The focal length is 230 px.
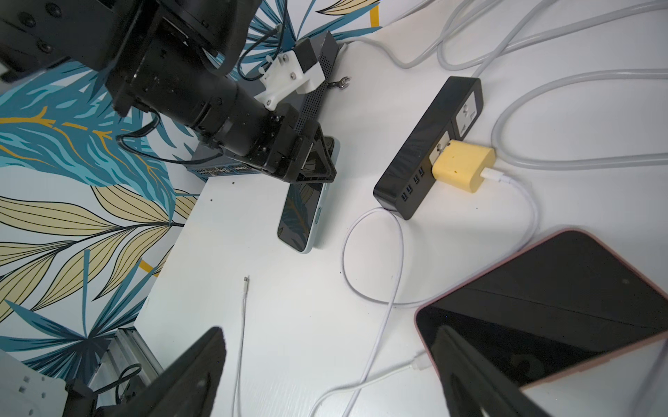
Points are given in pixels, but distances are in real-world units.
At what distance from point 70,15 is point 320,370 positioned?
1.071ft

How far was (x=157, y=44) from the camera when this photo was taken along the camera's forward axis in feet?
0.530

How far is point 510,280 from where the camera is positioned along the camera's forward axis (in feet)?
0.627

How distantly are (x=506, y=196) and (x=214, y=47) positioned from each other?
0.284m

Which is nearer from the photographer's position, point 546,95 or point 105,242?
point 546,95

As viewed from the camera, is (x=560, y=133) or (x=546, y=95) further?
(x=546, y=95)

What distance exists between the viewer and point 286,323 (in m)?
0.309

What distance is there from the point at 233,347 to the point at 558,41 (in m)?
0.547

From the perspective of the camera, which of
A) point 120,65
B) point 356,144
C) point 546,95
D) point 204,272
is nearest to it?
point 120,65

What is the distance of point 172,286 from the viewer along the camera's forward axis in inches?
20.66

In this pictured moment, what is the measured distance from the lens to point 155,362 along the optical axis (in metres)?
0.436

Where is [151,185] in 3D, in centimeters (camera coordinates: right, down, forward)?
(-48.1, -5.0, 63.5)

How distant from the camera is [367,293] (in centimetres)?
26.4

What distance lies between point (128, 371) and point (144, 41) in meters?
0.543

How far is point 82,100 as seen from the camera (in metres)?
0.530

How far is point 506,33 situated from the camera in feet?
1.005

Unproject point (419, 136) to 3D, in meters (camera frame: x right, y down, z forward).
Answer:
(0.099, -0.070, 0.255)

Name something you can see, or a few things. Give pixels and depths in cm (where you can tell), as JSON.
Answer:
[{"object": "pink case", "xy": [542, 306], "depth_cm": 17.4}, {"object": "yellow charger", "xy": [462, 169], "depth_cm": 23.4}, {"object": "white charging cable", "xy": [398, 252]}]
